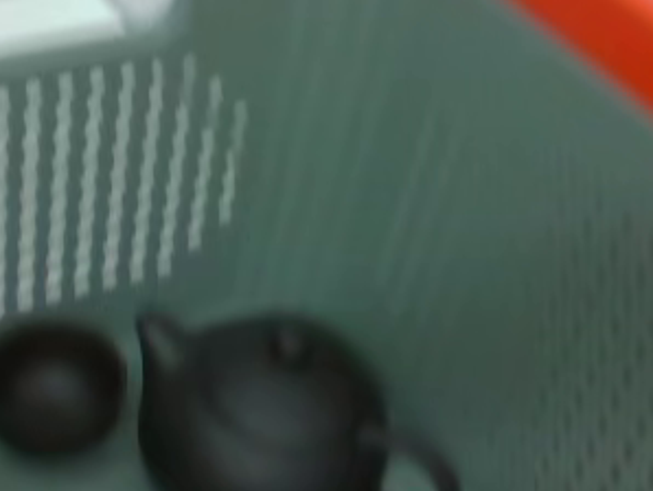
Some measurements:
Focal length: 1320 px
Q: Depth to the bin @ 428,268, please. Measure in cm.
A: 45.8
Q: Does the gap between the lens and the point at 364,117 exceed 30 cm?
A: Yes.
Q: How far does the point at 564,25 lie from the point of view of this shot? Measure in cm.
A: 38.4
